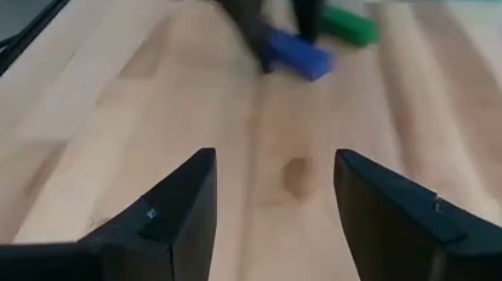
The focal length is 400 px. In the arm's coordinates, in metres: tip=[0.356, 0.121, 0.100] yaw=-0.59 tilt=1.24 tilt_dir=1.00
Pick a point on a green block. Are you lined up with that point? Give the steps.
Green block: pixel (351, 28)
Going straight down, the gripper lands: below the picture
Error right in the picture ≈ 0.071 m
Error up in the picture ≈ 0.227 m
Picture right, in the arm's axes = (cos(yaw), sin(yaw)) = (cos(-0.59), sin(-0.59)) = (0.831, -0.556)
Picture up, in the arm's axes = (-sin(yaw), cos(yaw)) = (0.556, 0.831)
Move = error right × picture right + error up × picture up = 0.071 × (0.831, -0.556) + 0.227 × (0.556, 0.831) = (0.185, 0.149) m
Goal = tip + move = (0.356, 0.121) + (0.185, 0.149) = (0.541, 0.270) m
Distance to move = √(0.185² + 0.149²) = 0.238 m
Lined up (within 0.02 m)? 0.238 ≥ 0.02, so no
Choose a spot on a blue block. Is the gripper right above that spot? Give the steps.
Blue block: pixel (296, 55)
Going straight down, the gripper lands: below the picture
Error right in the picture ≈ 0.021 m
Error up in the picture ≈ 0.188 m
Picture right, in the arm's axes = (cos(yaw), sin(yaw)) = (cos(-0.59), sin(-0.59)) = (0.831, -0.556)
Picture up, in the arm's axes = (-sin(yaw), cos(yaw)) = (0.556, 0.831)
Move = error right × picture right + error up × picture up = 0.021 × (0.831, -0.556) + 0.188 × (0.556, 0.831) = (0.122, 0.145) m
Goal = tip + move = (0.356, 0.121) + (0.122, 0.145) = (0.478, 0.266) m
Distance to move = √(0.122² + 0.145²) = 0.189 m
Lined up (within 0.02 m)? 0.189 ≥ 0.02, so no
